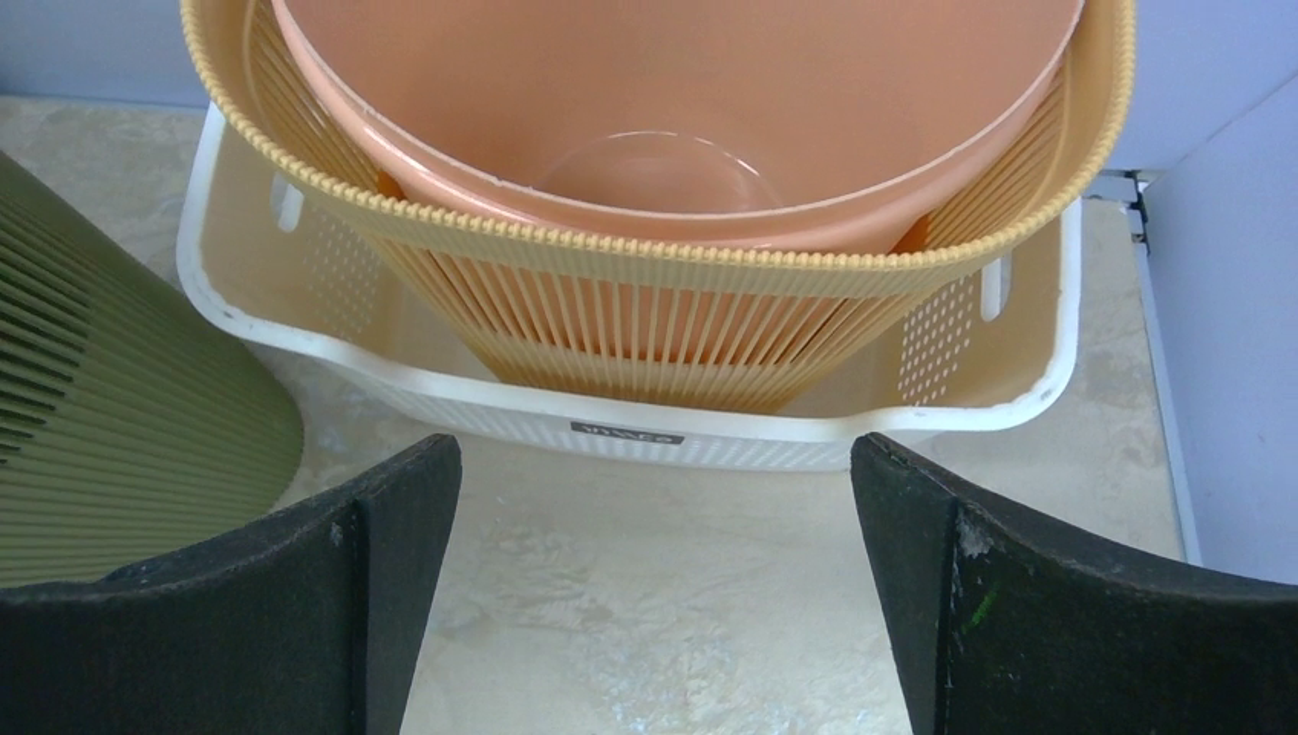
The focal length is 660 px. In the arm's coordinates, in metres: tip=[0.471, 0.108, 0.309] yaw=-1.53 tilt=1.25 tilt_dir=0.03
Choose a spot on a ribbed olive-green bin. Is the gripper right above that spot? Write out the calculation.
Ribbed olive-green bin: at (150, 421)
Where the gripper would land: (643, 558)
Gap right in the image ≈ -0.231 m
Gap up in the image ≈ 0.049 m
Image right, in the arm's axes = (cos(yaw), sin(yaw)) = (cos(-1.53), sin(-1.53)) = (0.041, -0.999)
Image up, in the arm's axes = (-sin(yaw), cos(yaw)) = (0.999, 0.041)
Move = gap right · image right + gap up · image up = -0.231 · (0.041, -0.999) + 0.049 · (0.999, 0.041) = (0.039, 0.233) m
New position = tip + move = (0.471, 0.108) + (0.039, 0.233) = (0.510, 0.341) m
Distance to move = √(0.039² + 0.233²) = 0.236 m
Lined up (within 0.02 m)? 0.236 ≥ 0.02, so no
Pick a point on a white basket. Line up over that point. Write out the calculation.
White basket: at (966, 371)
Where the gripper would land: (643, 558)
Gap right in the image ≈ 0.161 m
Gap up in the image ≈ 0.081 m
Image right, in the arm's axes = (cos(yaw), sin(yaw)) = (cos(-1.53), sin(-1.53)) = (0.041, -0.999)
Image up, in the arm's axes = (-sin(yaw), cos(yaw)) = (0.999, 0.041)
Move = gap right · image right + gap up · image up = 0.161 · (0.041, -0.999) + 0.081 · (0.999, 0.041) = (0.088, -0.158) m
New position = tip + move = (0.471, 0.108) + (0.088, -0.158) = (0.559, -0.050) m
Distance to move = √(0.088² + (-0.158)²) = 0.181 m
Lined up before the move (within 0.02 m)? 0.181 ≥ 0.02, so no
